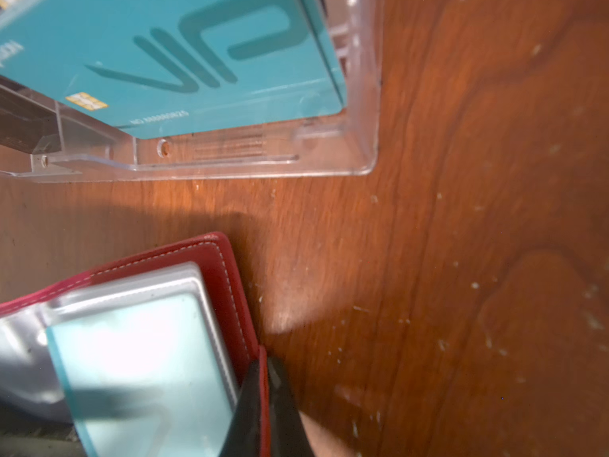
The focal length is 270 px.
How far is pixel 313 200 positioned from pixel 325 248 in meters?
0.01

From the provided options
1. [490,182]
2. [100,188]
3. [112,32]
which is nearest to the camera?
[112,32]

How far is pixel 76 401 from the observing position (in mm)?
83

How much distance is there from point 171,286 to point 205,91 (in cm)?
5.5

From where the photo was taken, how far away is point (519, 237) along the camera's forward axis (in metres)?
0.07

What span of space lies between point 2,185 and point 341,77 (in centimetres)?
24.8

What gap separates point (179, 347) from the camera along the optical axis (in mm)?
81

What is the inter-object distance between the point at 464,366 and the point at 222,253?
0.247ft

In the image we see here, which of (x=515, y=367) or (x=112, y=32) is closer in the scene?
(x=112, y=32)

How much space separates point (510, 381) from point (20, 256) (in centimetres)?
26.4

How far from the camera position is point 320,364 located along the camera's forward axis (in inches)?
3.60

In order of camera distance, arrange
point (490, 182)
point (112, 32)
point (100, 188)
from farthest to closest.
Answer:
1. point (100, 188)
2. point (490, 182)
3. point (112, 32)

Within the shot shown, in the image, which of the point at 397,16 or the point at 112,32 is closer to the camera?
the point at 112,32

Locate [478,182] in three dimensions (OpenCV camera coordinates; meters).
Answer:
(0.041, -0.011, 0.072)

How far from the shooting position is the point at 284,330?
9.5cm

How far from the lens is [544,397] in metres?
0.07

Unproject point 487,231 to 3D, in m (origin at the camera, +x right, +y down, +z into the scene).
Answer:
(0.043, 0.001, 0.073)

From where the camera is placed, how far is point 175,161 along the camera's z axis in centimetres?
10.3

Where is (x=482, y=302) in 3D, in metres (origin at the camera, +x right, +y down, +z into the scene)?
(0.043, 0.017, 0.075)

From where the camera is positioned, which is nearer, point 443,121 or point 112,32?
point 112,32

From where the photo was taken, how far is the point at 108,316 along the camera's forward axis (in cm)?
7.9

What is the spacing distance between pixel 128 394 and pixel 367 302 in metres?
0.08

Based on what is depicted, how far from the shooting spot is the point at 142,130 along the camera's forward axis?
0.10 metres
